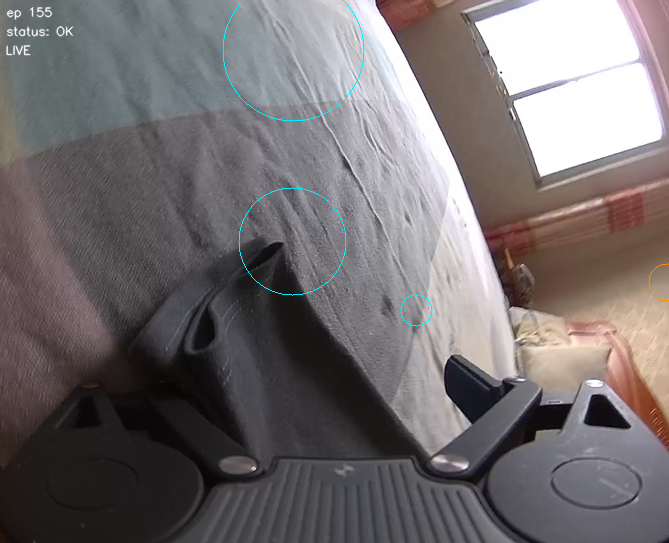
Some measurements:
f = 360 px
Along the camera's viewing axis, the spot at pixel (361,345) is 22.0cm out.
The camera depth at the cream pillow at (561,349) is 123.7cm.
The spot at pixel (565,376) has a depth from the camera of 111.0cm.
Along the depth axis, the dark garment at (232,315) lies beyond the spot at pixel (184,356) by 3.0cm.
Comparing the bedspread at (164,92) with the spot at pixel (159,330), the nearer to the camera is the spot at pixel (159,330).
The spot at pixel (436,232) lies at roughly 50.6cm from the camera.
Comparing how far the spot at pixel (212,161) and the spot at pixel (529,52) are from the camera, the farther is the spot at pixel (529,52).
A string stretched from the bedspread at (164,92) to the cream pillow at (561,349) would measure 154.1cm.
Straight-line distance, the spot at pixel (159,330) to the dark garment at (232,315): 3.4cm.
